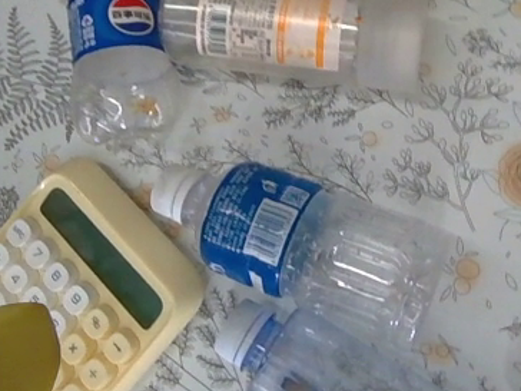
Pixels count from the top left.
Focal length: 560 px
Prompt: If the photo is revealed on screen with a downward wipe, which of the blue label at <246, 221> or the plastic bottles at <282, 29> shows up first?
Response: the plastic bottles

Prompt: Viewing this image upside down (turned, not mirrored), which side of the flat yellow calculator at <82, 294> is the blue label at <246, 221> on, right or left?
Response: left

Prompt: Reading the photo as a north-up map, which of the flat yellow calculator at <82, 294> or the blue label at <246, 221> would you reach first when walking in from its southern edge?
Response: the flat yellow calculator

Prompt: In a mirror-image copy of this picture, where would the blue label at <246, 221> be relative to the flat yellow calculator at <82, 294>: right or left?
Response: left

